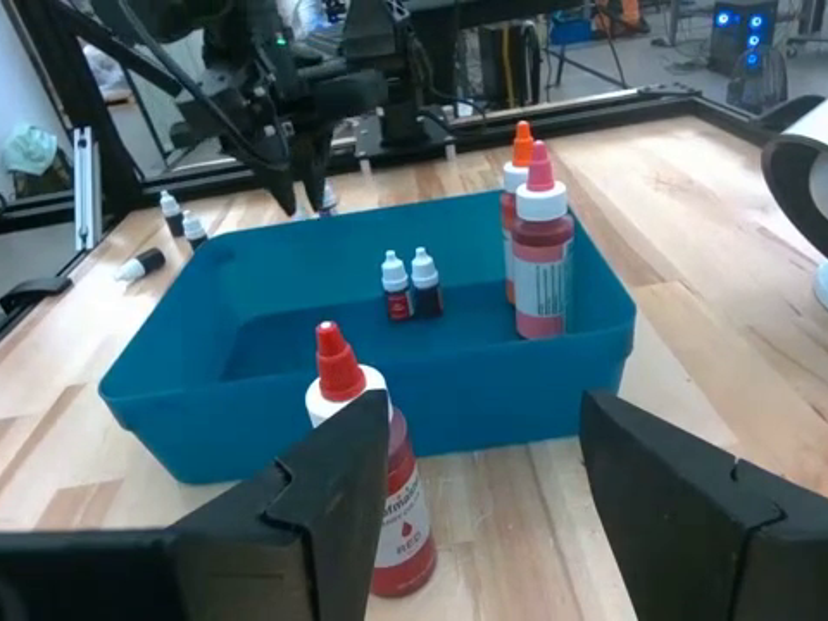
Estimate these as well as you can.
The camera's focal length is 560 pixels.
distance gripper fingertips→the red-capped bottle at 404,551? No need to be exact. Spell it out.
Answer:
thirteen centimetres
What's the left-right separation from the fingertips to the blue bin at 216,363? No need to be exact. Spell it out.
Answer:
fifteen centimetres left
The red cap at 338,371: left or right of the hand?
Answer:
left
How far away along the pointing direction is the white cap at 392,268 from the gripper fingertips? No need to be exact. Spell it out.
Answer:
twenty-seven centimetres
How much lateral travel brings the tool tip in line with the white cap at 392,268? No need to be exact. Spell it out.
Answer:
three centimetres left
